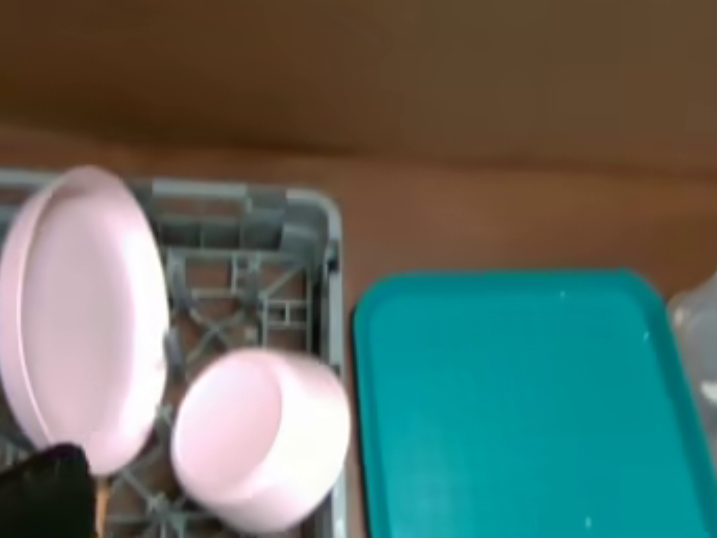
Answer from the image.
required jaw opening for the small pinkish bowl: 11 cm
the round pinkish-white plate seen at <78, 292> observed depth: 43 cm
depth reading for the small pinkish bowl: 40 cm
